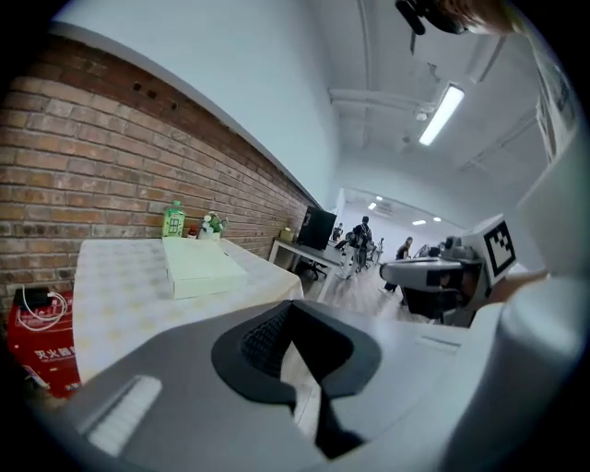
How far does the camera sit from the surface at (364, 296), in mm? Approx. 2709 mm
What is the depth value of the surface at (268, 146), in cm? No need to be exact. Approx. 85 cm
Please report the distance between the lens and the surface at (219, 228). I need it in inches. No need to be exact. Approx. 28 in
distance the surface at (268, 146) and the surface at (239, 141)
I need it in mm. Approx. 199 mm
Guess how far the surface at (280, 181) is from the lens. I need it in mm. Approx. 1381 mm
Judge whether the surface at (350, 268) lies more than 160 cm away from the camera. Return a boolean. True
